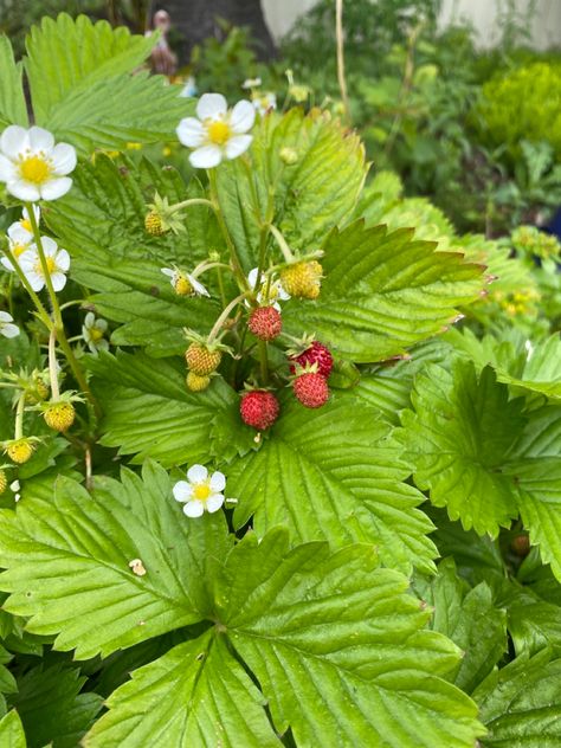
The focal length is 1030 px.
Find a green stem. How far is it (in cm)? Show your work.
Pixel: (226, 232)
Edge pixels: (207, 169), (245, 289)
Span in pixels = √((245 − 207)² + (289 − 169)²) = 126 px
Real span ≈ 2.9 cm
Distance = focal length × real span ÷ span in pixels = 1030 × 2.9 ÷ 126 = 23.7 cm
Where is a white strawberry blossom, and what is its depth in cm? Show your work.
Pixel: (217, 130)
Edge pixels: (189, 155), (251, 104)
Span in pixels = √((251 − 189)² + (155 − 104)²) = 80 px
Real span ≈ 1.7 cm
Distance = focal length × real span ÷ span in pixels = 1030 × 1.7 ÷ 80 = 21.9 cm
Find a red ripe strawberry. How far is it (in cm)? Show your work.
Pixel: (314, 358)
Edge pixels: (290, 360), (331, 358)
Span in pixels = √((331 − 290)² + (360 − 358)²) = 41 px
Real span ≈ 1.0 cm
Distance = focal length × real span ÷ span in pixels = 1030 × 1.0 ÷ 41 = 25.1 cm
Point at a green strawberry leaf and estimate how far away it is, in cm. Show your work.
Pixel: (335, 483)
Edge pixels: (250, 452), (432, 526)
Span in pixels = √((432 − 250)² + (526 − 452)²) = 196 px
Real span ≈ 4.8 cm
Distance = focal length × real span ÷ span in pixels = 1030 × 4.8 ÷ 196 = 25.2 cm
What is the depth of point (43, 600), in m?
0.237
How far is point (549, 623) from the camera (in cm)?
26.8
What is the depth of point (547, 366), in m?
0.297
